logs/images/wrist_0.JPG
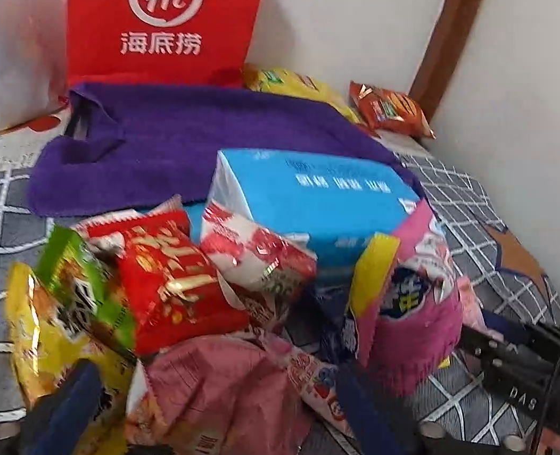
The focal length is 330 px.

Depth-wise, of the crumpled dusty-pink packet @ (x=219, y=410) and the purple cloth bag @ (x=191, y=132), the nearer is the crumpled dusty-pink packet.
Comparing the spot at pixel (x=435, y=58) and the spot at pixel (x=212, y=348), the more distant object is the spot at pixel (x=435, y=58).
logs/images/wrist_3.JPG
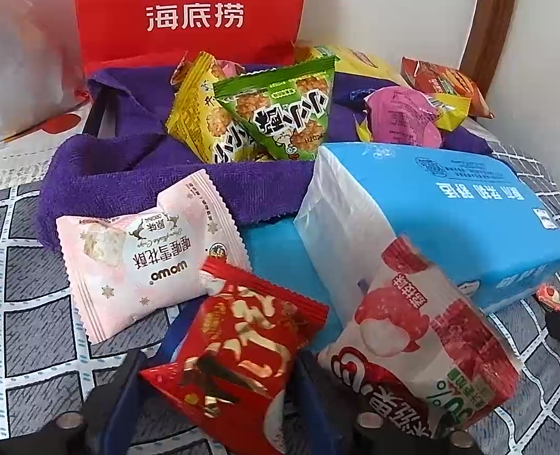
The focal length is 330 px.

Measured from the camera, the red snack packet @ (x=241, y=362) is 9.5 cm away.
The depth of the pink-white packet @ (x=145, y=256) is 11.5 cm.
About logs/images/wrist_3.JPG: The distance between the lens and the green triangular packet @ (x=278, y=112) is 17.3 cm.
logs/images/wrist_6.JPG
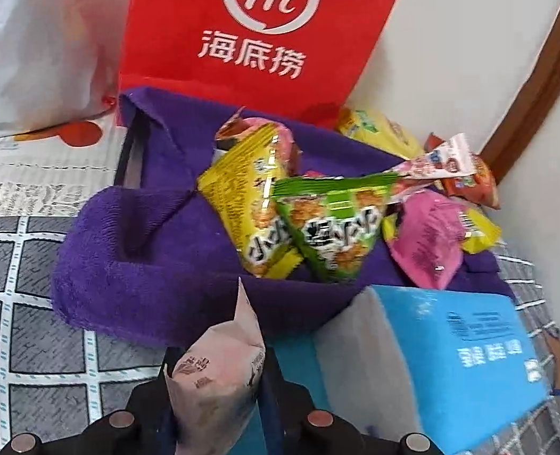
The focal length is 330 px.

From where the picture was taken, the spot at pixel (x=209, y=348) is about 9.9 cm away.
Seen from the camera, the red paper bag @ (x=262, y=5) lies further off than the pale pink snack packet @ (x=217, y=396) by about 15.6 cm.
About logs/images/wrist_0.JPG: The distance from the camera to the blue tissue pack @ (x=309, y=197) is 19.2 cm.
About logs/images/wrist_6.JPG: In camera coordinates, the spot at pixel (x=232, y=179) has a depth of 19.4 cm.
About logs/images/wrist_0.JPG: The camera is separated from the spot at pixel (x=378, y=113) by 56.6 cm.
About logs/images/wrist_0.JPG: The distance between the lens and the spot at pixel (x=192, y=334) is 12.8 cm.
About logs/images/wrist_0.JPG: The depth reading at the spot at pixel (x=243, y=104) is 40.7 cm.
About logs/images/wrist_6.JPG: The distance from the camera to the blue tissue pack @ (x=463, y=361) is 12.7 cm.
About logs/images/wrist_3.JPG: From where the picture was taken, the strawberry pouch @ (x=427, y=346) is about 8.2 cm away.
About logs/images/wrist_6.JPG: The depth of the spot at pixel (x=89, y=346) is 12.1 cm.
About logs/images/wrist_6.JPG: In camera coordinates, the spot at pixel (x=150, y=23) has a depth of 22.2 cm.
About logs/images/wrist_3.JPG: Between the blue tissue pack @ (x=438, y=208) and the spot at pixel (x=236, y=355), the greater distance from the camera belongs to the blue tissue pack @ (x=438, y=208).
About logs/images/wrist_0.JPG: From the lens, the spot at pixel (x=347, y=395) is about 9.2 cm away.
